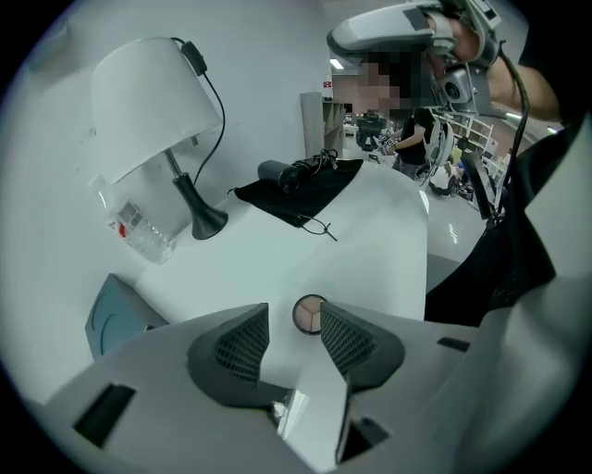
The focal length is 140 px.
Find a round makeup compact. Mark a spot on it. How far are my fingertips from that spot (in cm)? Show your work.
Where the fingertips would meet: at (305, 301), depth ≈ 11.0 cm
Round makeup compact: at (309, 316), depth ≈ 15.7 cm
Ahead = object depth - fingertip depth = 15.7 - 11.0 = 4.7 cm
Right of the fingertips ≈ 0.8 cm
Down from the fingertips ≈ 4.3 cm
Straight-line distance = √(ahead² + right² + down²) = √(4.7² + 0.8² + 4.3²) = 6.4 cm
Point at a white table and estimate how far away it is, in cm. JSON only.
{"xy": [370, 241], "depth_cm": 23.8}
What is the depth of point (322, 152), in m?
0.40
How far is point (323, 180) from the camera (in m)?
0.38
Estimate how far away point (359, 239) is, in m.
0.24
